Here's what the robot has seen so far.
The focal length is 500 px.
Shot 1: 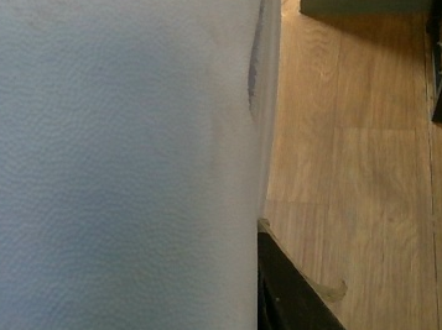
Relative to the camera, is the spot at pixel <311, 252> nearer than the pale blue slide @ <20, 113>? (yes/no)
no
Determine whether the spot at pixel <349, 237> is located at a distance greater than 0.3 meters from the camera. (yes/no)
yes
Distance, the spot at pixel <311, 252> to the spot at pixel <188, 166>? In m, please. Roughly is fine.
0.59 meters
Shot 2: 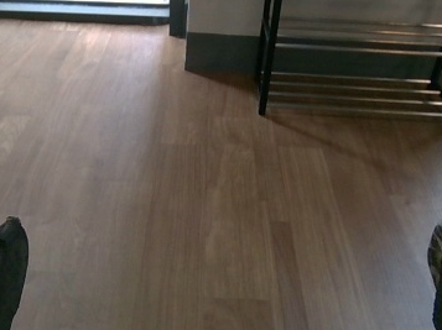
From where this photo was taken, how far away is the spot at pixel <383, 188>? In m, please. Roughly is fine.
0.96 meters
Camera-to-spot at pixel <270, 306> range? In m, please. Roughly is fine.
0.72 meters
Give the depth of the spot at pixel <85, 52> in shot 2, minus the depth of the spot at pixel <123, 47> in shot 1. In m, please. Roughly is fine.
1.32 meters
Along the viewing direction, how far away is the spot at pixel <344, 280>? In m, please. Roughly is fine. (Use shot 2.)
0.77 meters
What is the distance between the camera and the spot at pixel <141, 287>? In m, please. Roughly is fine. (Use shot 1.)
0.06 meters
